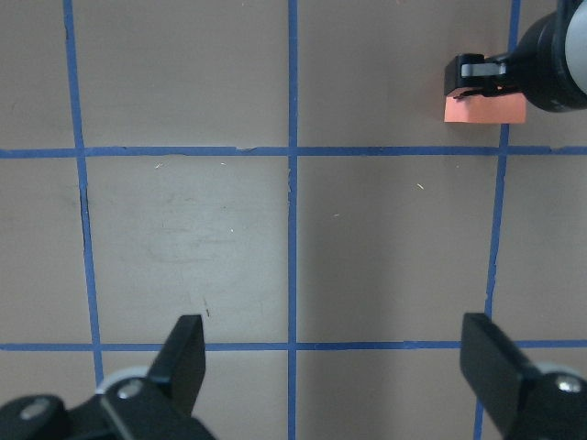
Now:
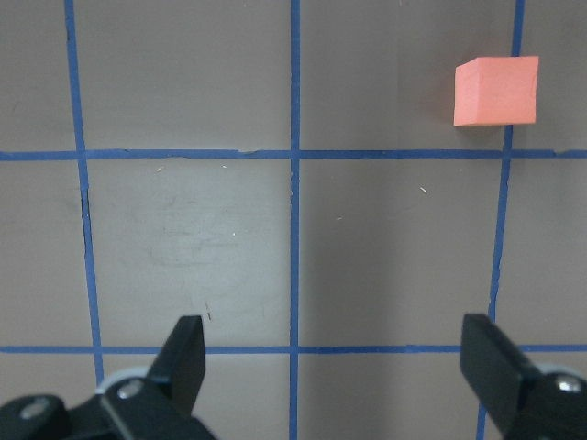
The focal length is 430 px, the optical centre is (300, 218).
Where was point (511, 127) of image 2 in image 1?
[507, 125]
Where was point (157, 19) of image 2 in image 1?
[155, 18]
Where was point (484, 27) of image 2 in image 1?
[479, 25]
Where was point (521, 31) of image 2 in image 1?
[516, 29]
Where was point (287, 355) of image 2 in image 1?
[285, 351]
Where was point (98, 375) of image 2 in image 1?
[98, 374]
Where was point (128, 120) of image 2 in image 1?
[127, 118]
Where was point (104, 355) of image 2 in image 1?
[103, 352]
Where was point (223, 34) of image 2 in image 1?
[221, 32]
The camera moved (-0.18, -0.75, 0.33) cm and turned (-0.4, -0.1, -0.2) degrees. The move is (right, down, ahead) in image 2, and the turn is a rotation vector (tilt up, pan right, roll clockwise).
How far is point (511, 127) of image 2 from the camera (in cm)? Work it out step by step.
Match in image 1: (507, 125)
Lens distortion: small
Corrected for the turn = (507, 125) rotated by (0.4, 0.1, 0.2) degrees = (509, 122)
Disparity in y = 122 − 127 = -5 px, too small to triangulate
Depth ≈ 48.6 cm
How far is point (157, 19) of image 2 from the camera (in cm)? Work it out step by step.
Match in image 1: (155, 18)
Lens distortion: small
Corrected for the turn = (155, 18) rotated by (0.4, 0.1, 0.2) degrees = (156, 14)
Disparity in y = 14 − 19 = -5 px, too small to triangulate
Depth ≈ 46.0 cm
